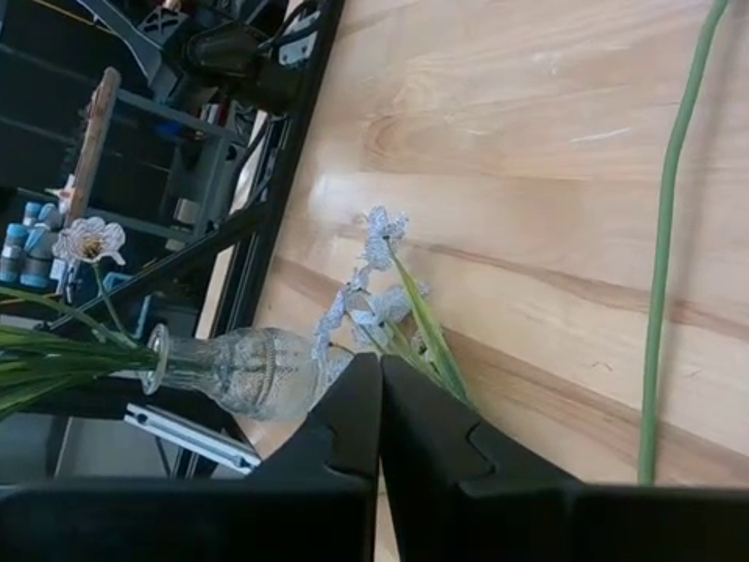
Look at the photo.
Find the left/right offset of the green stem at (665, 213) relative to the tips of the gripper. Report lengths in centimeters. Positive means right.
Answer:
+12.8
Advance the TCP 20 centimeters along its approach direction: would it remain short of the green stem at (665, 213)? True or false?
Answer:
false
